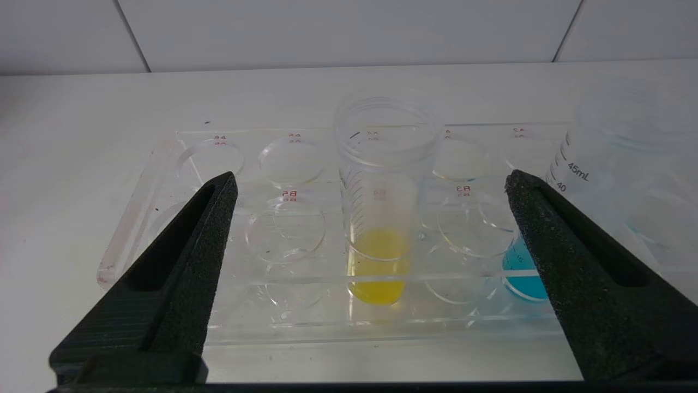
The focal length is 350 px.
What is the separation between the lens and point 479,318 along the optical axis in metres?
0.19

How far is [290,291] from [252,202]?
0.07m

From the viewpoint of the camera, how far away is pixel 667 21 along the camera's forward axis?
32.6 centimetres

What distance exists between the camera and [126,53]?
33.0cm

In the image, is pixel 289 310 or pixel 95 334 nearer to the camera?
pixel 95 334

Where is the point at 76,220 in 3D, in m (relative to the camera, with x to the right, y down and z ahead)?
(-0.179, 0.018, 0.232)

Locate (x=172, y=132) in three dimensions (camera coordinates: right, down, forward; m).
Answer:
(-0.141, -0.050, 0.287)

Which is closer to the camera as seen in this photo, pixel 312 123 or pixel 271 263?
pixel 271 263

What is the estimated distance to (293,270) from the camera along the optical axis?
205mm

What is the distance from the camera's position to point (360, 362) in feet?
0.58

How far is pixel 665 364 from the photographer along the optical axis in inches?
2.33

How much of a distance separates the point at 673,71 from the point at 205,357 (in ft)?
1.54

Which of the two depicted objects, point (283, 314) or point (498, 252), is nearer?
point (283, 314)

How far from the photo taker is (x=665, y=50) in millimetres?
349

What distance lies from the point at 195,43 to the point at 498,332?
1.107 feet

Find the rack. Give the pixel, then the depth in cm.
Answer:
[163,164], 26.4 cm

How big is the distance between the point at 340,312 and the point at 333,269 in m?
0.03

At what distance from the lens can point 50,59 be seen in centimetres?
32.9
